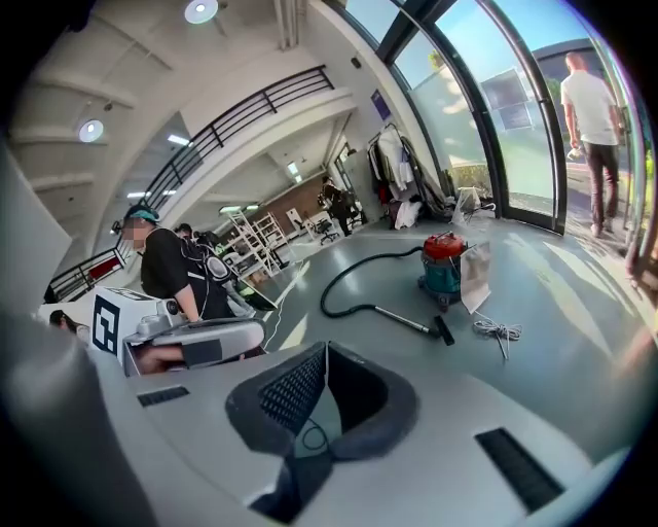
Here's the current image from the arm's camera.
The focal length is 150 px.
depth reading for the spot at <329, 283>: 1.95 m
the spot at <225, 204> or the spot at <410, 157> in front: the spot at <410, 157>
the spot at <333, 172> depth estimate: 5.55 m
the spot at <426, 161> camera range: 1.82 m
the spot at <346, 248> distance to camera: 2.72 m
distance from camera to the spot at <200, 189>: 2.36 m
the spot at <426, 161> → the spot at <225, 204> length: 5.47 m
